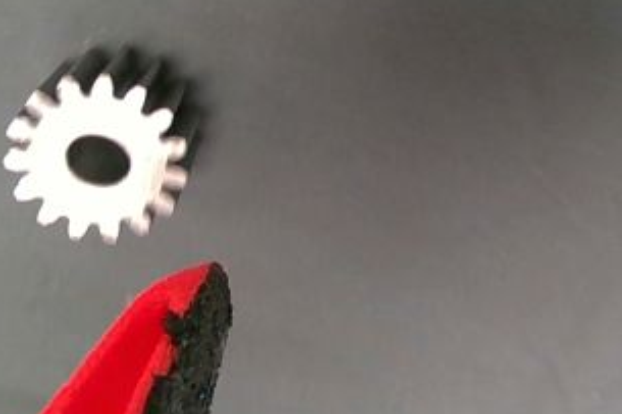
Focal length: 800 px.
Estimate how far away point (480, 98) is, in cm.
21.5
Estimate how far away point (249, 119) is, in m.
0.211
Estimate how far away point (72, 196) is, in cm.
18.6
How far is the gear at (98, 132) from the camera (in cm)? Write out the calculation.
True size ~ 4.3 cm
Edge pixels: (92, 224), (104, 51)
Apparent size = sqrt((104 - 92)**2 + (224 - 51)**2) = 173 px
Depth = focal length * true size / apparent size = 800 * 4.3 / 173 = 19.9 cm
